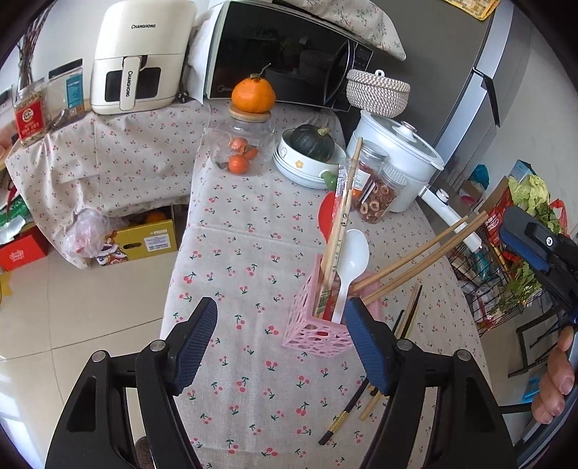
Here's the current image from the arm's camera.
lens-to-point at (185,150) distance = 0.503 meters.
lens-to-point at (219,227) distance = 0.342 meters.
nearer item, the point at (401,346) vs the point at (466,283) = The point at (401,346).
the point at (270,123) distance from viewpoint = 0.405 meters.
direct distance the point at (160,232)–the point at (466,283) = 0.923 meters.
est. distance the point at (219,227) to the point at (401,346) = 0.318 meters.
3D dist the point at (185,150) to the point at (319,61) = 0.429 meters.
